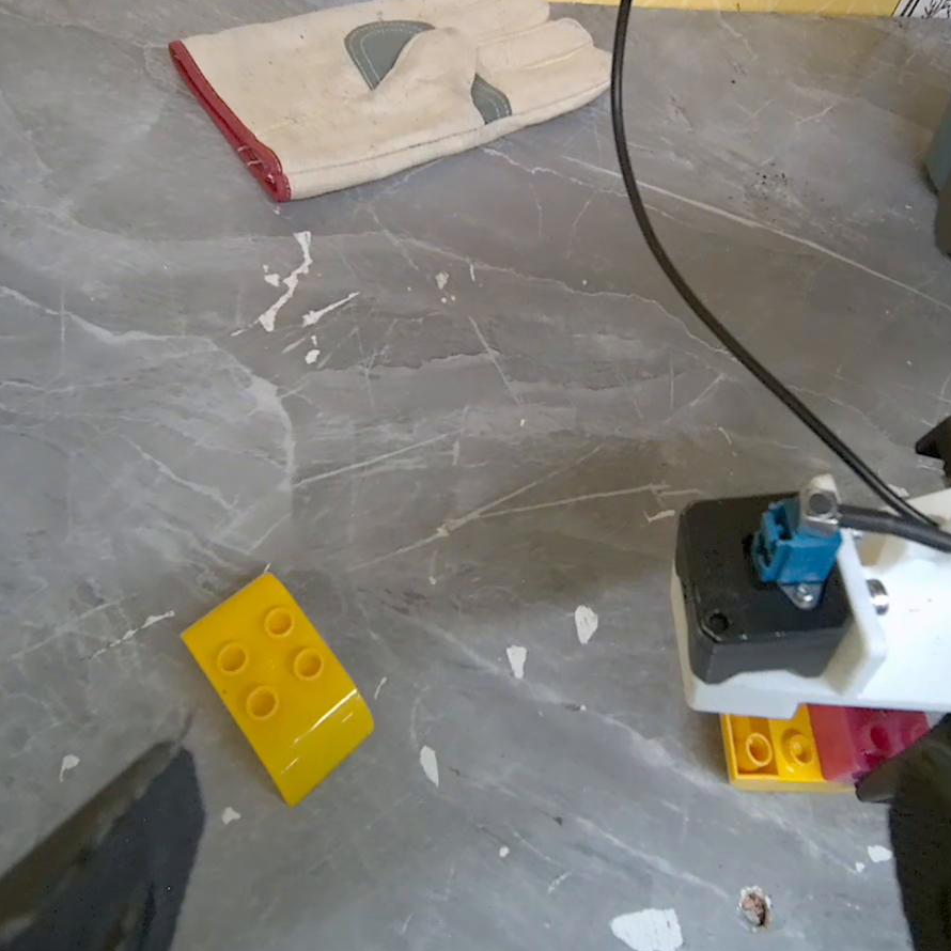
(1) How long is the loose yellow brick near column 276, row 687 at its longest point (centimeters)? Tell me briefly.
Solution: 6.0cm, roughly.
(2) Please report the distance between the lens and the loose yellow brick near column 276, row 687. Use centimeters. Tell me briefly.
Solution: About 21.9cm.
